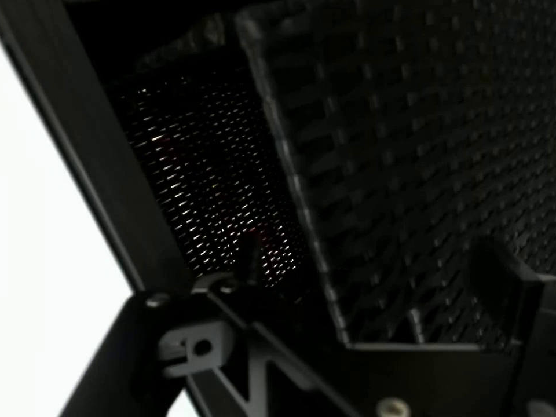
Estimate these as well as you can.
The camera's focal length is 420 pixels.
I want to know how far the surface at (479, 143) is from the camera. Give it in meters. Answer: 0.202 m.
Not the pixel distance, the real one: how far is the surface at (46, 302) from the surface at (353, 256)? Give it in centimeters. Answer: 9.0 cm.
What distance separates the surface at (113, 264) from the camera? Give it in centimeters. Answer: 12.8 cm.
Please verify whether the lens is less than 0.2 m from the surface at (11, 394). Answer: Yes.
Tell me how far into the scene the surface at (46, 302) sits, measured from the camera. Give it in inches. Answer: 4.6 in.
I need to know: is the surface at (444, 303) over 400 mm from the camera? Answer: No.
